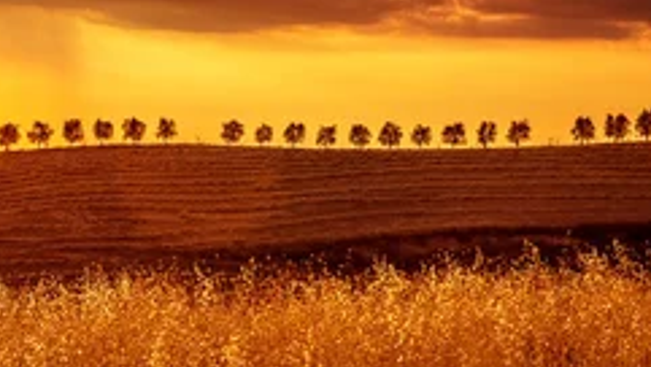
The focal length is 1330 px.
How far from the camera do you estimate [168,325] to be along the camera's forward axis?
33.7 feet

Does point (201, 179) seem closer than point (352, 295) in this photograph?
No

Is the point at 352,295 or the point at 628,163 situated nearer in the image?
the point at 352,295

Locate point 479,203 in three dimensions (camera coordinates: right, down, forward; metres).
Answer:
(6.35, 0.86, 57.23)

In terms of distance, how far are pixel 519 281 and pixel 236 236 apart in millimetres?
32644

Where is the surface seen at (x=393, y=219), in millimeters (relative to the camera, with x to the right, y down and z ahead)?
(2538, 1407, 51921)

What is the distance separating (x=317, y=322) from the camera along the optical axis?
35.8ft

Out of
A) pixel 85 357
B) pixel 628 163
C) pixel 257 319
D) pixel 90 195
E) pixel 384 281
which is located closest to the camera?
pixel 85 357

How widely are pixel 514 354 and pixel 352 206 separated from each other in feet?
151

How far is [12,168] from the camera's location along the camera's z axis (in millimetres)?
63859

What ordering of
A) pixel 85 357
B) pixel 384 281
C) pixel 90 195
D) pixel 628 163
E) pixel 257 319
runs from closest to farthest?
pixel 85 357 < pixel 257 319 < pixel 384 281 < pixel 90 195 < pixel 628 163

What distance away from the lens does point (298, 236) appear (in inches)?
1806

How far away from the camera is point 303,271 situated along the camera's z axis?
101ft

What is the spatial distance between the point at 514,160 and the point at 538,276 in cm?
5525

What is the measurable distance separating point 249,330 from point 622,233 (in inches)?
1212

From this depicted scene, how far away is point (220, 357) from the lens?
31.3 feet

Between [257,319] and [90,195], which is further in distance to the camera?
[90,195]

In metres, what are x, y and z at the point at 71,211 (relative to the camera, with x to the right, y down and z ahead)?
(-9.88, 1.10, 51.37)

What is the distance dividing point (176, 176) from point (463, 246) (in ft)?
99.4

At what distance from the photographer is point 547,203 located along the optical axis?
186ft

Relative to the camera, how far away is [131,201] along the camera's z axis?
54636mm

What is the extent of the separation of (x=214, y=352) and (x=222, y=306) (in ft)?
11.1

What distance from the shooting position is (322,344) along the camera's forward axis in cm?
958
